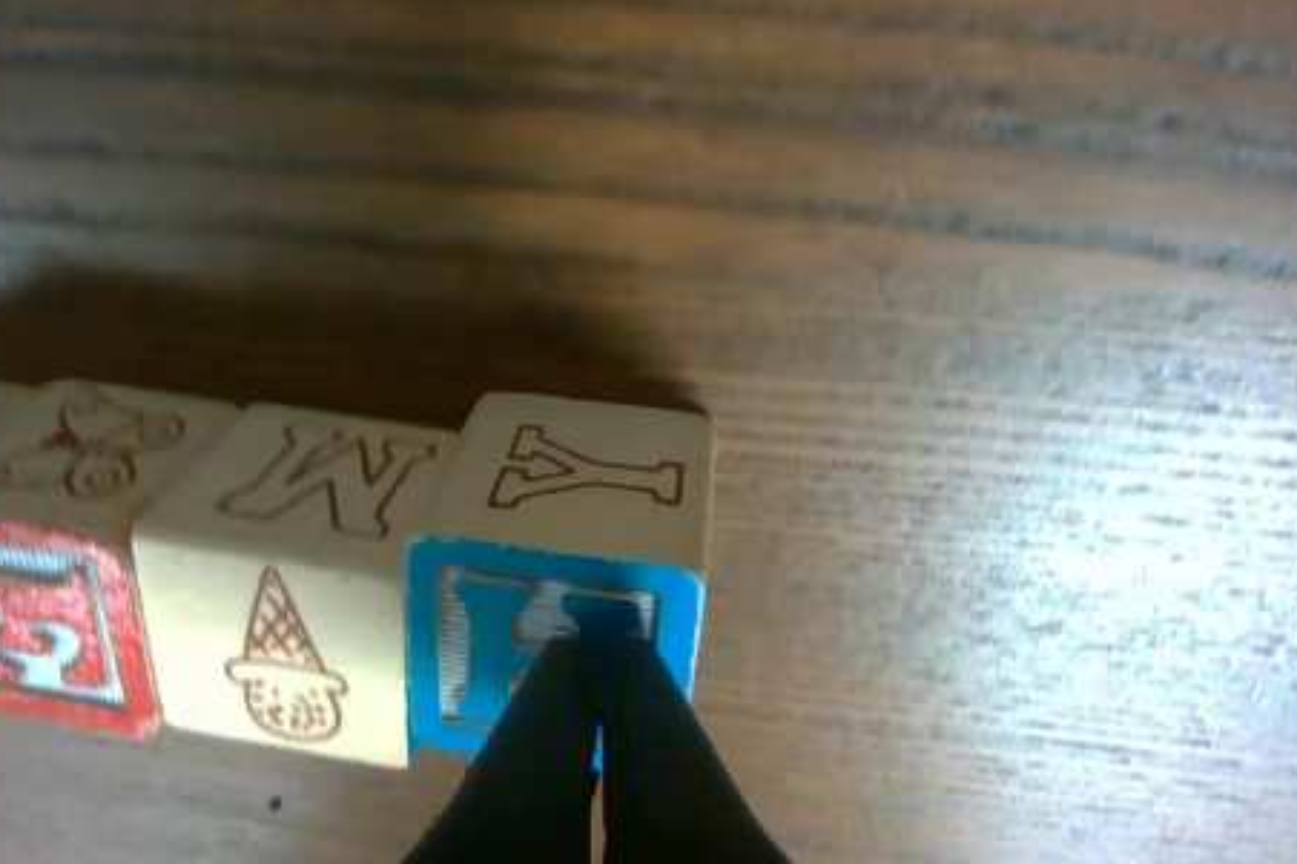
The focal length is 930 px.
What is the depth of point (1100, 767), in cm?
13.2
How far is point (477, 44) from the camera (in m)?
0.103
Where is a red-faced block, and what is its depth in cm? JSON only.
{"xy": [7, 529], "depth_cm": 9.7}
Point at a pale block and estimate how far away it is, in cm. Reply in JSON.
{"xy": [268, 546], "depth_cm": 9.4}
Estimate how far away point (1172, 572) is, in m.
0.118
